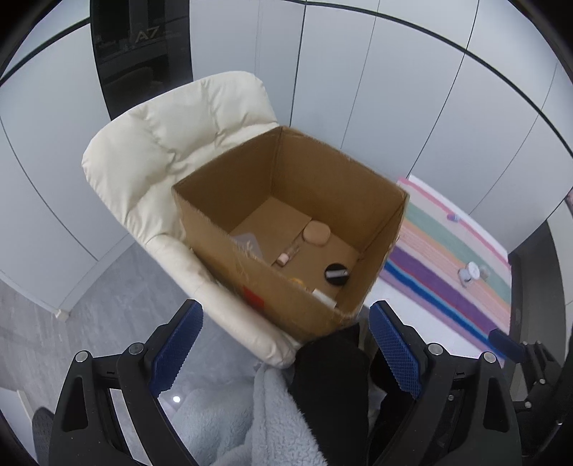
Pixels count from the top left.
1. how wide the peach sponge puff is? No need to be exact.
around 65 millimetres
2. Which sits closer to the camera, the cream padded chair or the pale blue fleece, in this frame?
the pale blue fleece
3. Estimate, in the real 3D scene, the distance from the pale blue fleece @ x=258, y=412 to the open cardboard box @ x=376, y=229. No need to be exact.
around 410 millimetres
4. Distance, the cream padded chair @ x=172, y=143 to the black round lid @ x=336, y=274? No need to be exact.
around 469 millimetres
